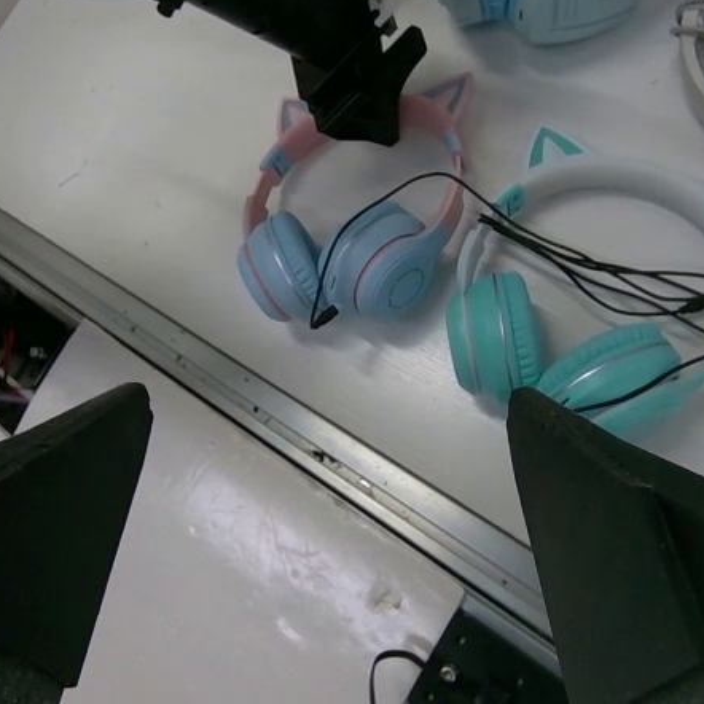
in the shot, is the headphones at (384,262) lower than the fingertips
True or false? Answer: false
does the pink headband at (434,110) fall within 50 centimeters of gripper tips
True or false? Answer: true
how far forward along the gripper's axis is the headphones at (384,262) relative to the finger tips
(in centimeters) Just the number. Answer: 21.6
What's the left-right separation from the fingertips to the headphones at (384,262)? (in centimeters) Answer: right 2.7
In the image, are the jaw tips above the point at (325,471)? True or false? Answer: true
